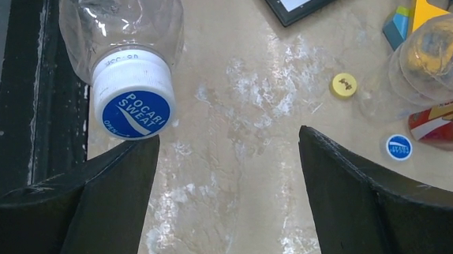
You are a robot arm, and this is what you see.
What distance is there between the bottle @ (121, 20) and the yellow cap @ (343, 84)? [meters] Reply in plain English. In the real scene, the bottle @ (121, 20) and the yellow cap @ (343, 84) are separated by 0.299 m, point to point.
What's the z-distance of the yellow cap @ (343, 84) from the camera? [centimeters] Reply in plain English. The estimated depth of the yellow cap @ (343, 84) from the camera is 36.4 cm.
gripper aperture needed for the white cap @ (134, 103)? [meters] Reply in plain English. Width-wise, the white cap @ (134, 103) comes in at 0.028 m.
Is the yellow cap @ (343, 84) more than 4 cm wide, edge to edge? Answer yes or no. no
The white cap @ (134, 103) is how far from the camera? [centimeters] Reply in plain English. Relative to the camera, the white cap @ (134, 103) sits at a depth of 11.0 cm.
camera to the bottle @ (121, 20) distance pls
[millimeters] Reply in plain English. The distance between the lens and the bottle @ (121, 20) is 124 mm.
